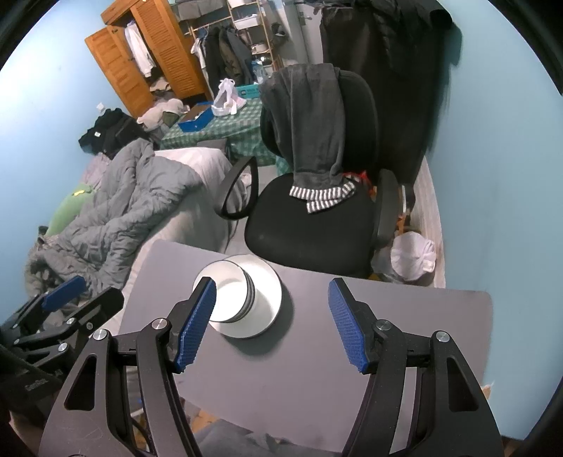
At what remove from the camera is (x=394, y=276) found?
77.2 cm

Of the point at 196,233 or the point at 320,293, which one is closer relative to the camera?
the point at 320,293

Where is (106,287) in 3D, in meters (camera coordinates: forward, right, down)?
(0.853, -0.869, 0.308)

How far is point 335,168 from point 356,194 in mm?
127

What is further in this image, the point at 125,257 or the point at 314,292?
the point at 125,257

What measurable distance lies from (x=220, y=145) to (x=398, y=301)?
4.813 ft

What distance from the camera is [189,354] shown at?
0.07m

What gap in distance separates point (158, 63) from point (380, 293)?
2740 millimetres

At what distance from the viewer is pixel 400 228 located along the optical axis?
83.5cm

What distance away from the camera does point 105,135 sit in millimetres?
1353

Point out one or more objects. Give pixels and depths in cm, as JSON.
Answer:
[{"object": "bowl", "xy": [230, 295], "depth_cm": 34.1}, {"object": "plate", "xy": [267, 299], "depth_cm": 39.3}, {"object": "white bag", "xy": [413, 257], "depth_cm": 69.8}]

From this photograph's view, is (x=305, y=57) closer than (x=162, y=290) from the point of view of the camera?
No

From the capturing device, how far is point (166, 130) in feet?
5.58

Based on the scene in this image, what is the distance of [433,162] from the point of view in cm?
74.7

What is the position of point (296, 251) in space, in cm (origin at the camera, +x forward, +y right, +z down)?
(72.4, 7.6, 7.7)

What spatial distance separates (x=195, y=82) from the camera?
174.3cm

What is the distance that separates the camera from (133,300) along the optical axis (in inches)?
20.11

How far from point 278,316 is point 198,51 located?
2218 mm
